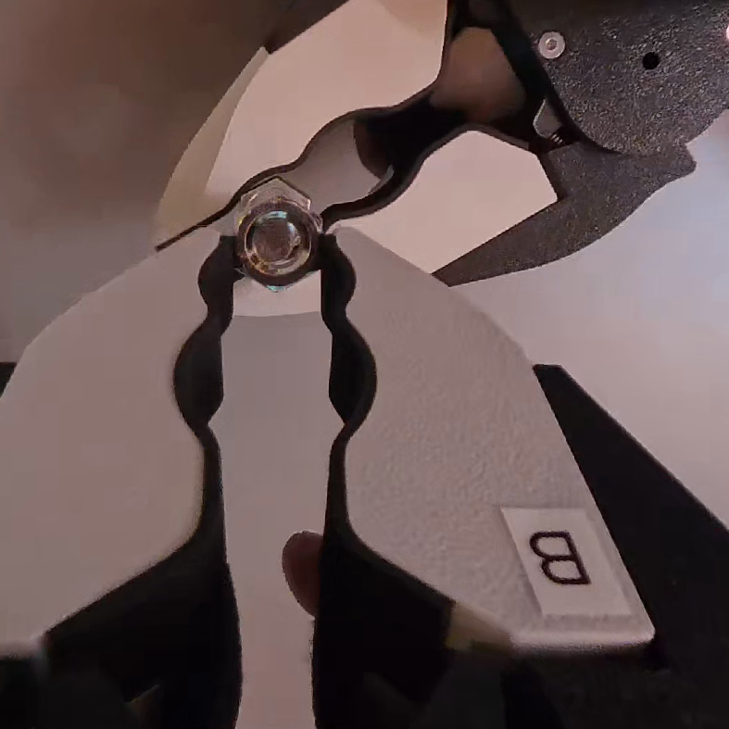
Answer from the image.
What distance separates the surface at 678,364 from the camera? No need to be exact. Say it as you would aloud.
thirty-three centimetres
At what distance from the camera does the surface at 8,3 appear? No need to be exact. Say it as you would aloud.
twenty-five centimetres
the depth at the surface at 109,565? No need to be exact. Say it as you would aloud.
seven centimetres
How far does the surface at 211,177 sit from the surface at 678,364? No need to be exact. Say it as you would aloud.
twenty-four centimetres
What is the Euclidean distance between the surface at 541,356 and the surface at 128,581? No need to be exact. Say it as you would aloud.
twenty-seven centimetres
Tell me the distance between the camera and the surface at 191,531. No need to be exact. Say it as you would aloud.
seven centimetres
